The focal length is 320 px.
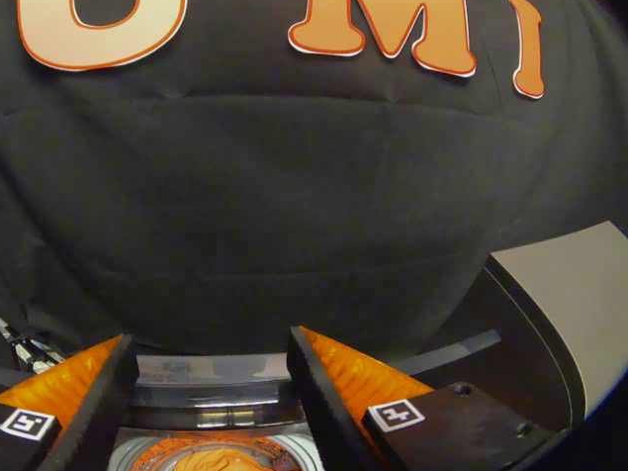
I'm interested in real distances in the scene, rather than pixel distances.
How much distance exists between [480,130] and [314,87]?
0.380 metres

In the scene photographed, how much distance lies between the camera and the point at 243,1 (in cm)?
34.0

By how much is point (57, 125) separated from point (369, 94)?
51.1 cm

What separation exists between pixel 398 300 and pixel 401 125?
498 millimetres

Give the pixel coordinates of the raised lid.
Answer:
(577, 305)

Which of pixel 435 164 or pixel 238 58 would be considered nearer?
pixel 238 58

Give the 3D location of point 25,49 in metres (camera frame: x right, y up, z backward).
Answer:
(-0.410, 0.333, -0.263)

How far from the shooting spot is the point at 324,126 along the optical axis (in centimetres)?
49.3

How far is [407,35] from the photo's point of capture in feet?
1.411

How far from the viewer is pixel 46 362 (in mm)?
638

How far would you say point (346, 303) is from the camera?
0.768 meters

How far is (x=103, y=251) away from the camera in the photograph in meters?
0.522

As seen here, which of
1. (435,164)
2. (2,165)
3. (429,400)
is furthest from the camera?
(435,164)

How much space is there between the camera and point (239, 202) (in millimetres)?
533

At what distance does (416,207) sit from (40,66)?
741mm

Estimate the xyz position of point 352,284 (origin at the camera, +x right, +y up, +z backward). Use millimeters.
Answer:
(92, -125, -730)

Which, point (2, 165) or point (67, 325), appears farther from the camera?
point (67, 325)

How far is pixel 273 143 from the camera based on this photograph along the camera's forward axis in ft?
1.596
